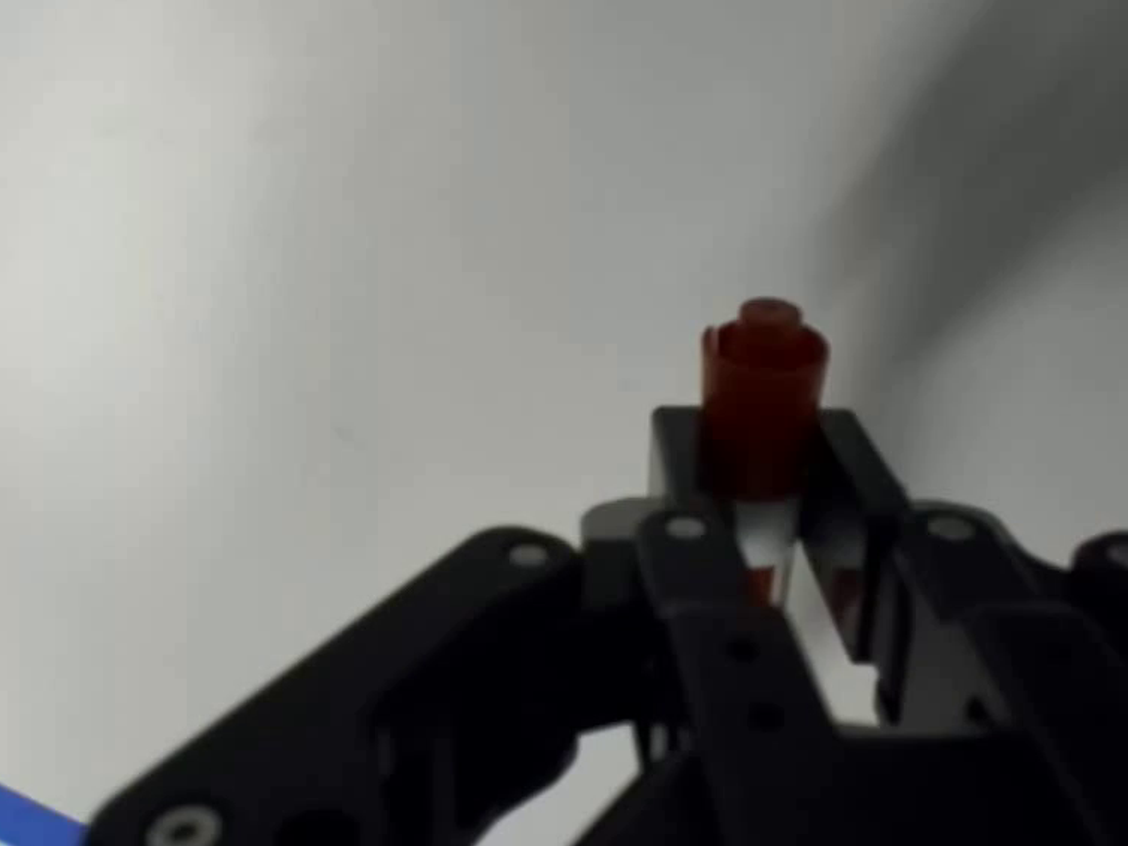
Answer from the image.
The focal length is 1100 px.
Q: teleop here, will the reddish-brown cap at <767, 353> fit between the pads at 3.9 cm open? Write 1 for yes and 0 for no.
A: 1
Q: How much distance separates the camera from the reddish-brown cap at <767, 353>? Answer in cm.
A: 15.9
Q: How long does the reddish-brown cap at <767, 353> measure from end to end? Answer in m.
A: 0.029
